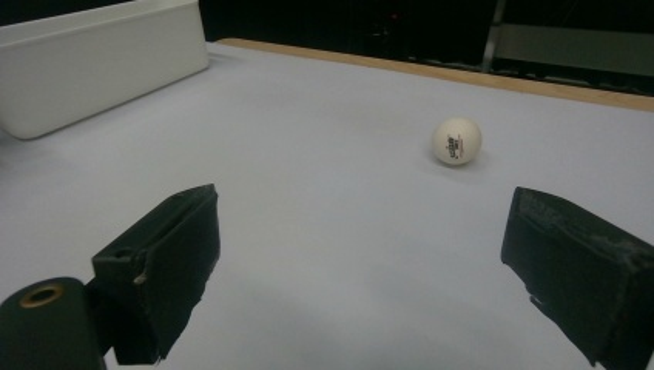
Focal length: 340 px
Input: I'm trying to figure out if the ball seen at <457, 141> or the point at <198, 198> is closer to the camera. Which?
Output: The point at <198, 198>
Input: I'm trying to figure out if the point at <258, 159> or the point at <267, 51> is closer to the camera. Which?
Output: The point at <258, 159>
Input: I'm trying to figure out if the point at <551, 40> or the point at <175, 208> is closer to the camera. Which?
Output: The point at <175, 208>
Input: I'm trying to figure out if the point at <117, 333> or the point at <272, 224> is closer to the camera. Which?
Output: The point at <117, 333>
